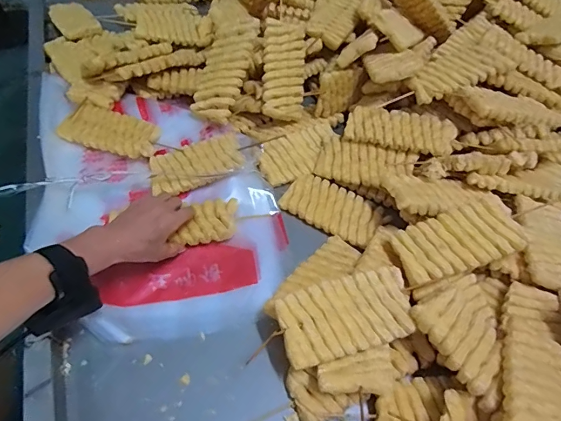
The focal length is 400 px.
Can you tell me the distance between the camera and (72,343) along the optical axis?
49.0cm

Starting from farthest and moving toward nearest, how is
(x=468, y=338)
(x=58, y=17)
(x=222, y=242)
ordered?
1. (x=58, y=17)
2. (x=222, y=242)
3. (x=468, y=338)

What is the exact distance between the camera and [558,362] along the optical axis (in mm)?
414

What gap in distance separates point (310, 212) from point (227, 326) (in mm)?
206

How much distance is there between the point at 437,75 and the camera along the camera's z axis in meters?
0.626

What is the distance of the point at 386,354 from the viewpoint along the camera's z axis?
1.455ft

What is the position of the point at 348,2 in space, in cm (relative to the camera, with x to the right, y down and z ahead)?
(13.4, -40.9, 78.7)

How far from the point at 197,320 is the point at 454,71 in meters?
0.529

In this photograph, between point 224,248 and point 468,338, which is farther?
point 224,248

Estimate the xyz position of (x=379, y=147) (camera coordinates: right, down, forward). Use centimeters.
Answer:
(15.5, -9.8, 62.7)

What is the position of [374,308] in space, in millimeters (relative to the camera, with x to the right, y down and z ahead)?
(106, 110, 455)

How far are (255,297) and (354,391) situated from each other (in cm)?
16.8

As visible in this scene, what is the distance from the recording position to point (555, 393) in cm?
38.0

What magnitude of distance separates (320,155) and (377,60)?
0.189 metres

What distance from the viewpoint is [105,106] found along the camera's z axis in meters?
0.703

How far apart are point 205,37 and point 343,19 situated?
0.917ft

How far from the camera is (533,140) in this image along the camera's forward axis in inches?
23.27

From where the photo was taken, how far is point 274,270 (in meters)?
0.544

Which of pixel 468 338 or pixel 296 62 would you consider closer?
pixel 468 338

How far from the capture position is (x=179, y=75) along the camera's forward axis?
0.753 metres

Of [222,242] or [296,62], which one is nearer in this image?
[222,242]

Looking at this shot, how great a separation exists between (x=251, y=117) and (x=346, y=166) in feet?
0.651

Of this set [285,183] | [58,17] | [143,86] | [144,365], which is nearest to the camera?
[144,365]
